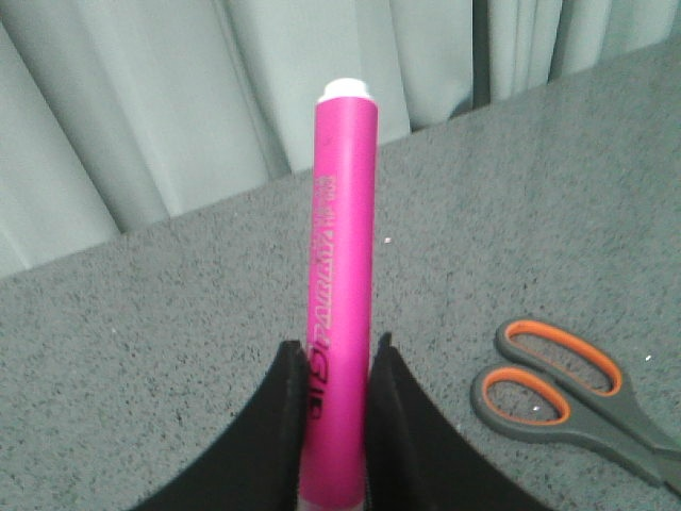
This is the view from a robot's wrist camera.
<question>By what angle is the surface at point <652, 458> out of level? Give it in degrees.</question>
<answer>2°.</answer>
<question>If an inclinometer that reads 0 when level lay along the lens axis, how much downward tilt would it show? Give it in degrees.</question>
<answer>43°.</answer>
